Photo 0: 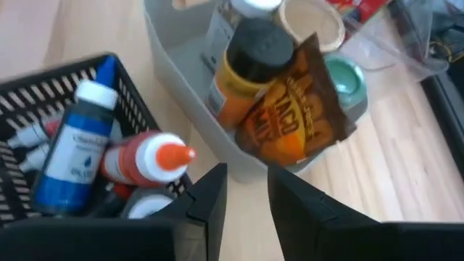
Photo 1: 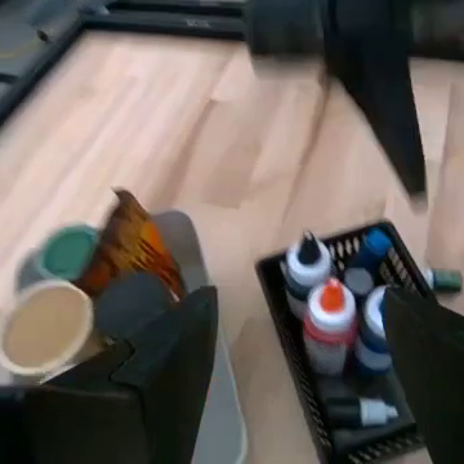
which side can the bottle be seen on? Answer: right
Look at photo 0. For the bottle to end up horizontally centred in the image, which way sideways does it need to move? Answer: right
